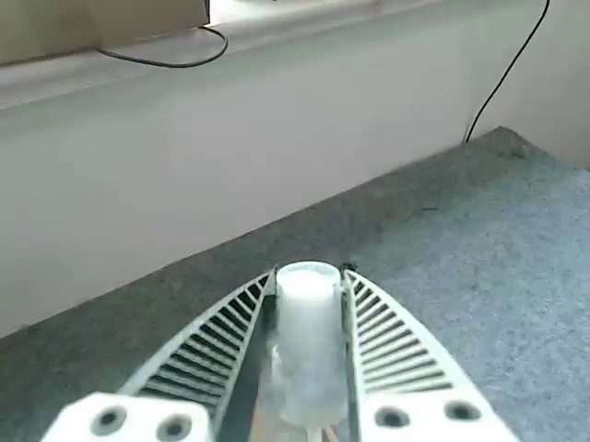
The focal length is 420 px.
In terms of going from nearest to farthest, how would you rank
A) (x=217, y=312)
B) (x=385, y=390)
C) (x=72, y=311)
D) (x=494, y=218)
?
(x=385, y=390), (x=217, y=312), (x=72, y=311), (x=494, y=218)

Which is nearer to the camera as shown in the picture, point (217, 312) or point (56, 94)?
point (217, 312)

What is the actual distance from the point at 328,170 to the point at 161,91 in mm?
246

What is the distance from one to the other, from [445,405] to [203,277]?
437mm

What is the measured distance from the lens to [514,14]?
0.564 meters

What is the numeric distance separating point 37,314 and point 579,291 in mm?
579

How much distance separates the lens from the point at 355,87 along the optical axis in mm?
497

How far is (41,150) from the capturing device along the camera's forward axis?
1.185 ft

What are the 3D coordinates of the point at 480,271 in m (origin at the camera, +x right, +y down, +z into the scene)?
(0.210, 0.057, 0.471)

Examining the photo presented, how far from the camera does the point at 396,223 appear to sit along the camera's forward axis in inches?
21.22

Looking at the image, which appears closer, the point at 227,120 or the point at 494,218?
the point at 227,120

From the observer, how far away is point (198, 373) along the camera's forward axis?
9.1cm

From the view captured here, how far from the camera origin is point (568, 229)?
1.677 feet

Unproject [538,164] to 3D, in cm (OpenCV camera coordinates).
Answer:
(36.0, -8.4, 61.6)

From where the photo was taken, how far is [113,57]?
306 mm

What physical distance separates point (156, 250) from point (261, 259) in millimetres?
123

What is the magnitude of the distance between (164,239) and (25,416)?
0.211 meters

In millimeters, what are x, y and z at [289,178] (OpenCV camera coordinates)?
(-6, -55, 529)

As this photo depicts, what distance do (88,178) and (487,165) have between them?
535 millimetres

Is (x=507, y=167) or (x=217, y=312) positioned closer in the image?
(x=217, y=312)

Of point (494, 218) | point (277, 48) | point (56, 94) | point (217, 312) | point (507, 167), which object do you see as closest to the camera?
point (217, 312)

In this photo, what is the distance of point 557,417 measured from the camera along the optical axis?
1.138 feet

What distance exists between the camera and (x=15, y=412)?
14.88 inches
